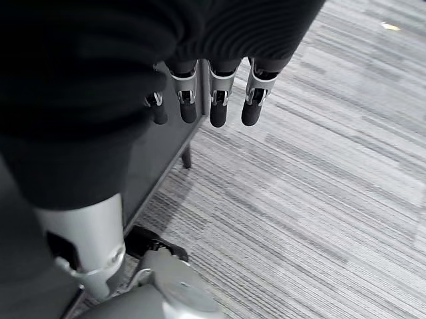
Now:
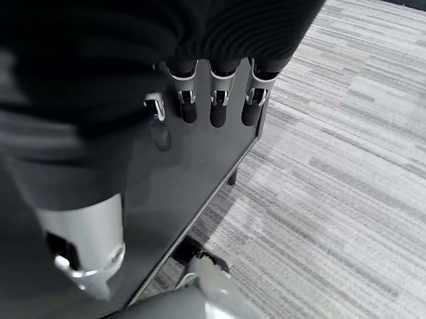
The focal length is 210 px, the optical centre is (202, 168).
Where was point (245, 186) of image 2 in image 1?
[202, 168]
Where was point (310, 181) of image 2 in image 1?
[266, 158]
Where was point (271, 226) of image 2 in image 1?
[230, 208]
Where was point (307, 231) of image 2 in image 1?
[263, 209]
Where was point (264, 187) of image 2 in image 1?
[221, 167]
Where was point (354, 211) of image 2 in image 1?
[307, 185]
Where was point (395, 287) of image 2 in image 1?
[344, 254]
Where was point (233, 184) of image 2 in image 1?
[189, 167]
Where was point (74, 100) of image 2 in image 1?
on the gripper
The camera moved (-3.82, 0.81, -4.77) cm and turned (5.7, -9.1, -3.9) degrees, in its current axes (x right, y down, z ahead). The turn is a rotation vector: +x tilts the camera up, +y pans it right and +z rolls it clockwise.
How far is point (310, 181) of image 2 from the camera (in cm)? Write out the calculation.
Same point in image 1: (266, 158)
Lens distortion: small
Without the rotation = (266, 158) rotated by (-5.7, 9.1, 3.9) degrees = (305, 185)
Disparity in x = 305 - 310 = -5 px, too small to triangulate
Depth ≈ 61.2 cm
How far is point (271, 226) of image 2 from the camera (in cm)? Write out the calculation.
Same point in image 1: (230, 208)
Lens distortion: small
Without the rotation = (230, 208) rotated by (-5.7, 9.1, 3.9) degrees = (262, 235)
Disparity in x = 262 - 271 = -9 px, too small to triangulate
Depth ≈ 56.9 cm
